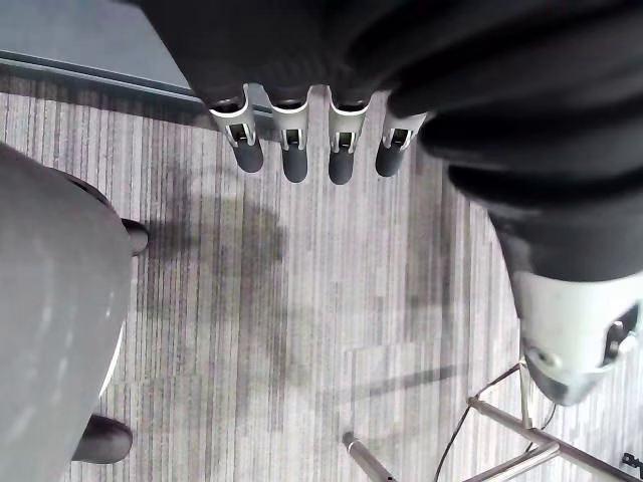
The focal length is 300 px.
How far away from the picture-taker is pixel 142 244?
1.700 feet

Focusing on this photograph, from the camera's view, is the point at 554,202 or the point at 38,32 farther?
the point at 38,32

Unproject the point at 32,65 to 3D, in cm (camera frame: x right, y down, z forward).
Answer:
(-36.0, -22.3, 36.3)

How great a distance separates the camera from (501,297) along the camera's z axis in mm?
919

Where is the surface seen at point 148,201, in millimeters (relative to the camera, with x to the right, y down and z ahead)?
(-317, -85, 534)

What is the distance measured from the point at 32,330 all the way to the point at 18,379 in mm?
20

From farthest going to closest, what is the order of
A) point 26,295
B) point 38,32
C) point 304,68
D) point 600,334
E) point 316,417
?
point 316,417 > point 38,32 > point 26,295 > point 600,334 > point 304,68

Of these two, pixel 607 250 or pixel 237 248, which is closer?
pixel 607 250

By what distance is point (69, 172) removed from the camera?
486mm

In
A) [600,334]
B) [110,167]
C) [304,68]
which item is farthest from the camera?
[110,167]

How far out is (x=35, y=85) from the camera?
467 mm

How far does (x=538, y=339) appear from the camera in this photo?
110 millimetres

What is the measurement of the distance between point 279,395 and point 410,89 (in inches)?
26.37

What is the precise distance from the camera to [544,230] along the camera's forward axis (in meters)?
0.07

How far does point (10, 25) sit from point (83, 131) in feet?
0.53

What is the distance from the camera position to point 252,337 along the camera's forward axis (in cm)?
61.3

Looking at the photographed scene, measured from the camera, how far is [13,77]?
1.490 feet

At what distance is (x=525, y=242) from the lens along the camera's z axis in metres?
0.08

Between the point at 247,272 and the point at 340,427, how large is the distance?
1.342 feet

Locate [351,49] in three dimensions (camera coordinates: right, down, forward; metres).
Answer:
(0.005, -0.043, 0.067)

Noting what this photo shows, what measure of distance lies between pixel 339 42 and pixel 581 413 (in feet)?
4.75

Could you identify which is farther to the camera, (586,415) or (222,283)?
(586,415)

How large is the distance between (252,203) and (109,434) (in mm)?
458
